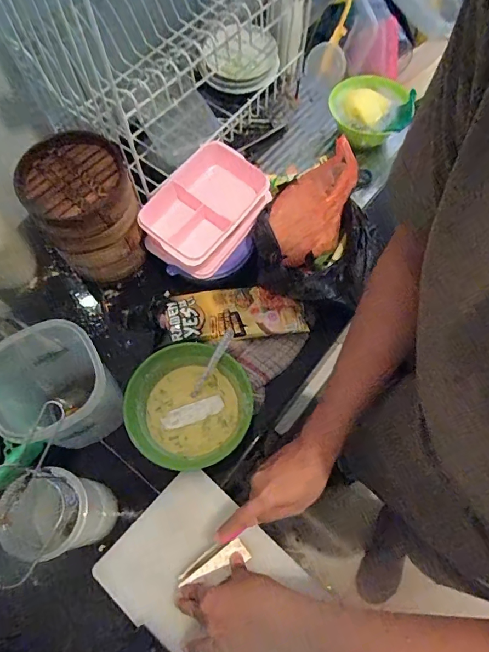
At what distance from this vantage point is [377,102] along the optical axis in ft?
2.815

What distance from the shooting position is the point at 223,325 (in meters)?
0.660

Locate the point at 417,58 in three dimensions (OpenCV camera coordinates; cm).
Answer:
(34.5, -52.8, 86.9)

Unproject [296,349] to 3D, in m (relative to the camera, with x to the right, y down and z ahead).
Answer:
(0.075, 0.038, 0.616)

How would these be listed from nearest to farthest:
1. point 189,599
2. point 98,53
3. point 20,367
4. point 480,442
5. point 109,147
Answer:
1. point 480,442
2. point 189,599
3. point 20,367
4. point 109,147
5. point 98,53

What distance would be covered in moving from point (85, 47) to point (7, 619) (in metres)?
0.841

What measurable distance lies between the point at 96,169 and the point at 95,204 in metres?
0.060

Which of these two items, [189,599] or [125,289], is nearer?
[189,599]

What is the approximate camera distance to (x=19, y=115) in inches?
27.01

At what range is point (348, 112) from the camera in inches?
33.69

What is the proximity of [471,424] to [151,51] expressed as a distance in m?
0.703

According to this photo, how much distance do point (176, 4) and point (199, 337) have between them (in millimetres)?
654

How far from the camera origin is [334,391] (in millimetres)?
553

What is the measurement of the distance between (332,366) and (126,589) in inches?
15.69

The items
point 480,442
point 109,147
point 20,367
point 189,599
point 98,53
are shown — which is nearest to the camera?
point 480,442

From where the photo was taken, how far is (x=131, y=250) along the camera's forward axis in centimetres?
67.4

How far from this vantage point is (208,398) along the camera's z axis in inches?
23.92

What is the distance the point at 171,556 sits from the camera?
1.782 ft

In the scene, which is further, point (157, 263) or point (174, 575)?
point (157, 263)

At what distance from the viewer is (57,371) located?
60.1 centimetres

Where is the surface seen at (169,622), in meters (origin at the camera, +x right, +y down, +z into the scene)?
(-0.095, 0.373, 0.508)

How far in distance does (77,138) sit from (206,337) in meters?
0.343

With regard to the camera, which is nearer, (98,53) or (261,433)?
(261,433)
